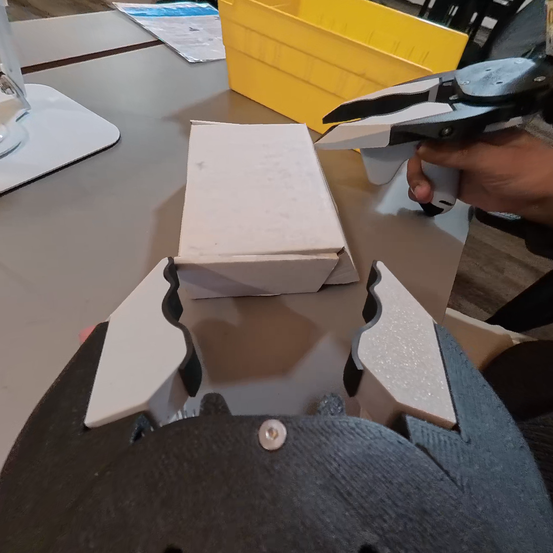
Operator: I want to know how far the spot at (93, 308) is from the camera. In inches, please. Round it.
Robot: Close to 7 in.
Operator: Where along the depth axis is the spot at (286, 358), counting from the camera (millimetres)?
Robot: Looks like 169 mm.
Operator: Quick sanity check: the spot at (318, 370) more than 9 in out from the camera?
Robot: no
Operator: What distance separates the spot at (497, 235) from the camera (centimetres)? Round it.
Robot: About 141 cm.
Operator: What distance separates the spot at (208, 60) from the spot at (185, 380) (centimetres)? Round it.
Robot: Best guess: 54 cm.
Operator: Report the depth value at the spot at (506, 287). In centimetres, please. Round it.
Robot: Around 121 cm.
